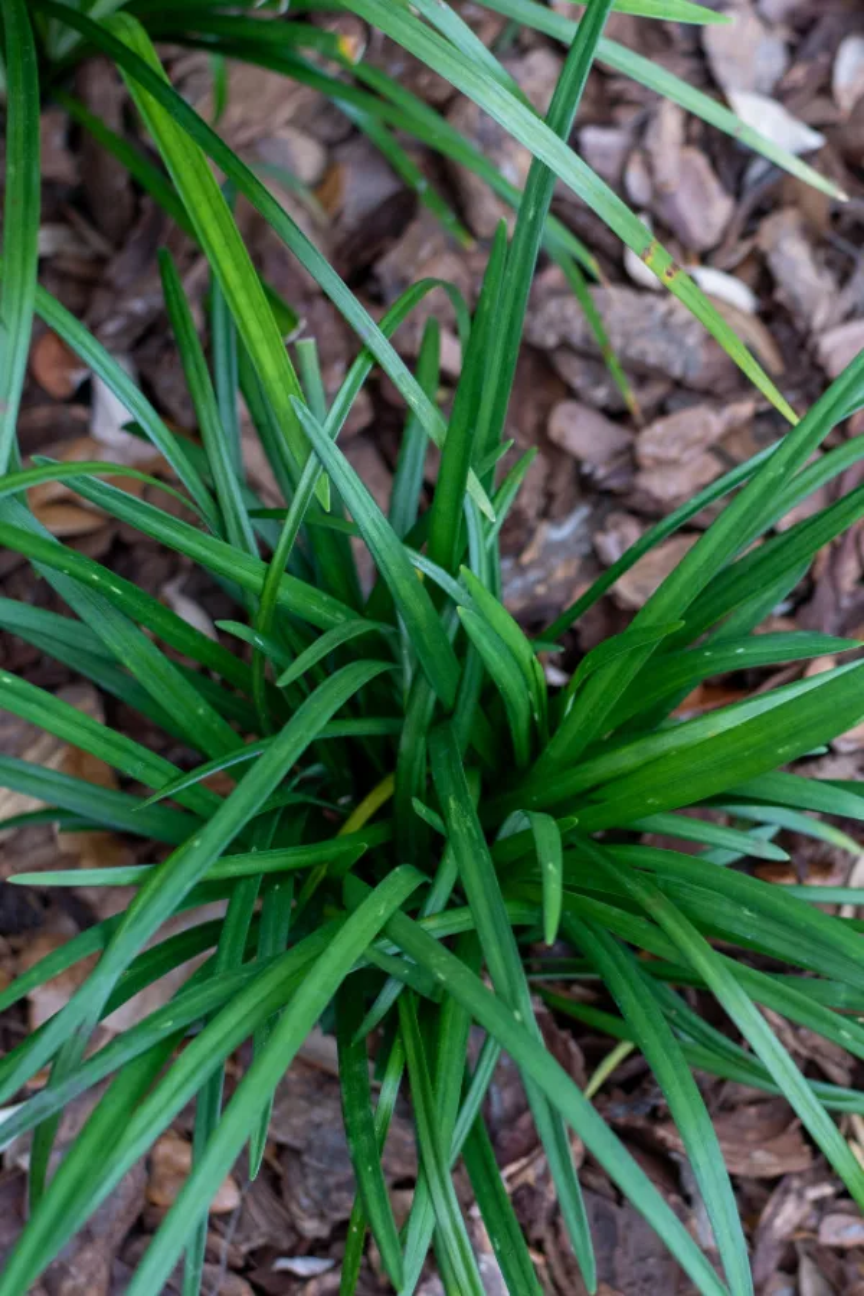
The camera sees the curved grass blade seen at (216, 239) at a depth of 23.6in.
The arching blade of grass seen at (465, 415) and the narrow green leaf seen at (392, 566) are 2.5in apart.
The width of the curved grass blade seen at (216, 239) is 0.6in.
